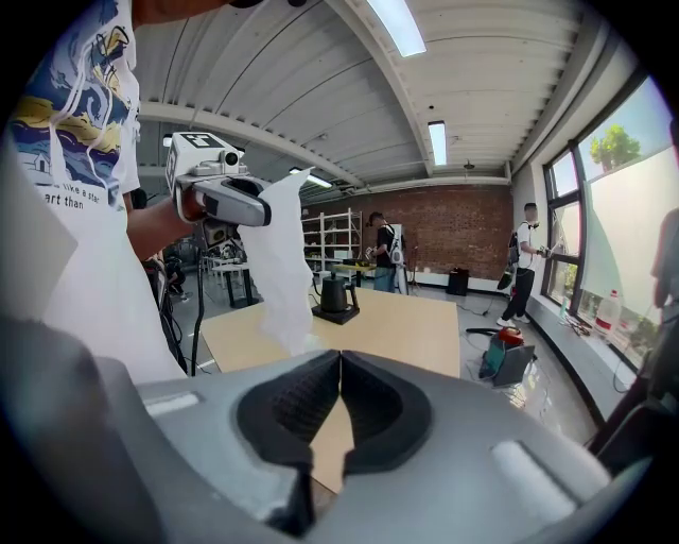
Input: How far is the point at (324, 193) from where the picture was taken (m)?
Output: 4.70 metres.
Input: Is the point at (360, 219) less than 7 metres away from where the picture was taken? Return a boolean.
Output: True
Input: The point at (324, 193) to the point at (455, 149), how far (m)?
Output: 3.67 metres.
